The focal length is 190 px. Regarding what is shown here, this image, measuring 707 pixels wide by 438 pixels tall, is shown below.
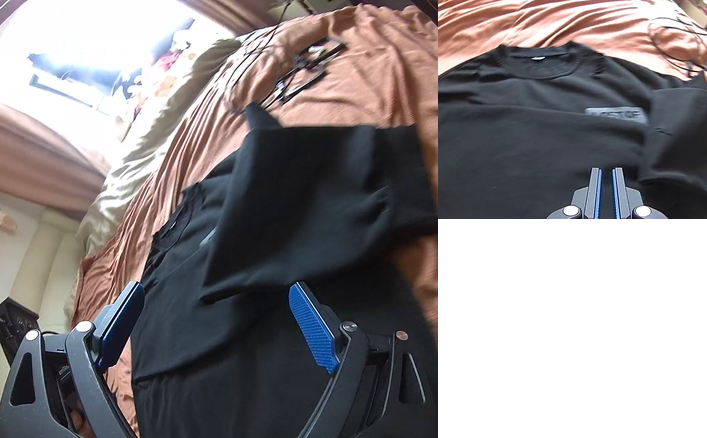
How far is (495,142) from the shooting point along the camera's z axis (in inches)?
9.60

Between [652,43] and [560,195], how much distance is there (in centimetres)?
44.5

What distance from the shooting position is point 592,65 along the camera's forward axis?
375mm

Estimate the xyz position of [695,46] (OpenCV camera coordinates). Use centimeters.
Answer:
(37.2, -20.6, 47.8)

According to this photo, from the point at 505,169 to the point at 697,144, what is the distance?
26.9 centimetres

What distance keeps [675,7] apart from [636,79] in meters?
0.698

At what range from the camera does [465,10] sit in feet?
1.408

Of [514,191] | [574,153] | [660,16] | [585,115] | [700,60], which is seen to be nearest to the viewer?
[514,191]

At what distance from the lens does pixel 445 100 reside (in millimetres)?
285

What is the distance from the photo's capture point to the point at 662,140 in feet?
0.739

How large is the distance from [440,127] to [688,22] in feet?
2.666

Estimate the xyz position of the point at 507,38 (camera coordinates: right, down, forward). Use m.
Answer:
(-0.153, -0.161, 0.400)

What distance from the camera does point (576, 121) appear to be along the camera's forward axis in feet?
0.916

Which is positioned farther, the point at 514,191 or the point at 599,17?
the point at 599,17

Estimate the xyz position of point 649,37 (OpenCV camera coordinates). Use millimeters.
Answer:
(205, -202, 469)

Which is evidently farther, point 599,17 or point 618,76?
point 599,17

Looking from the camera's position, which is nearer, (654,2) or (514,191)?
(514,191)

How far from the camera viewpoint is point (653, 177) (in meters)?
0.197

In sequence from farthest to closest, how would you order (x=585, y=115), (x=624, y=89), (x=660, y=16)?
(x=660, y=16) → (x=624, y=89) → (x=585, y=115)

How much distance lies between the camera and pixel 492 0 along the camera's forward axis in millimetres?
480

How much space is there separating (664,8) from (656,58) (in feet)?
1.262

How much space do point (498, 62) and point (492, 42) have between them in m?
0.086

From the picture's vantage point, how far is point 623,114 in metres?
0.311
